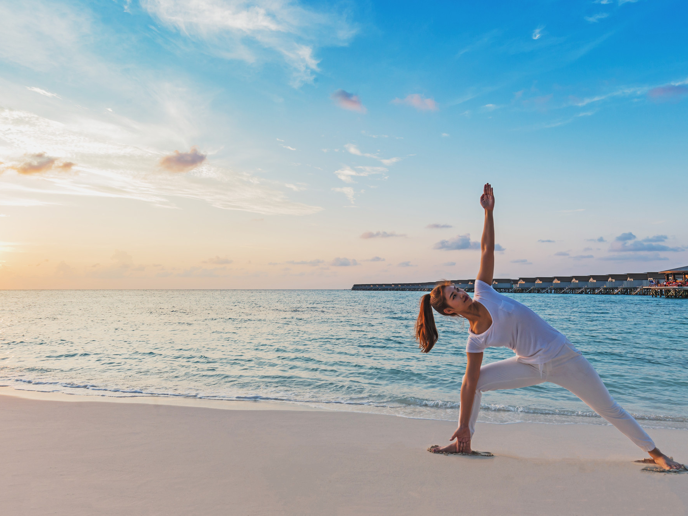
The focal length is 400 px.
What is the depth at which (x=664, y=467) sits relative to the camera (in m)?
4.01

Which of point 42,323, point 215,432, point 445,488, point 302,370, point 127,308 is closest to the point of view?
point 445,488

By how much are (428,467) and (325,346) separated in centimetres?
1192

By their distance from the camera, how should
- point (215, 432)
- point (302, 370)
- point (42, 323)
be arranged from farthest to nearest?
point (42, 323) > point (302, 370) > point (215, 432)

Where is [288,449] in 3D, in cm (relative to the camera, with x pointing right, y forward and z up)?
(-64, 455, -220)

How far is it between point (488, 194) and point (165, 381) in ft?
28.1

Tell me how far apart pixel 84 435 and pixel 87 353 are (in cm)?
1021

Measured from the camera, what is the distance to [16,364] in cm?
1122

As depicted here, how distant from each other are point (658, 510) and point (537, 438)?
6.68 ft

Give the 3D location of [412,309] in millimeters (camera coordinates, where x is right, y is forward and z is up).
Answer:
(8245, 48433, -6332)

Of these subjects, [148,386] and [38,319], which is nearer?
[148,386]

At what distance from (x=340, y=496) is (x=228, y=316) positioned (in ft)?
105

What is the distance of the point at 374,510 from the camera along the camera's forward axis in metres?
3.15

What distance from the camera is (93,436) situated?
16.0ft

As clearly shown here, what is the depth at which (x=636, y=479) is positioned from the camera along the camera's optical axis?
385cm

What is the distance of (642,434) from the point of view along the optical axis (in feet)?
13.0

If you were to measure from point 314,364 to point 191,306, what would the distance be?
44.8m

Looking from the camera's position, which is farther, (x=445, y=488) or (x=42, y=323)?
(x=42, y=323)

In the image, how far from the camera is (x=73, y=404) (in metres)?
6.55

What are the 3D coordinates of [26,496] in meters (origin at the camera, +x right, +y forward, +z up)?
(-2.65, 3.23, -2.00)

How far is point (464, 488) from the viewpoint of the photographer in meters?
3.56

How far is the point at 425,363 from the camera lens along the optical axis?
38.9ft

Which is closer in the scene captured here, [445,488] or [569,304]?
[445,488]
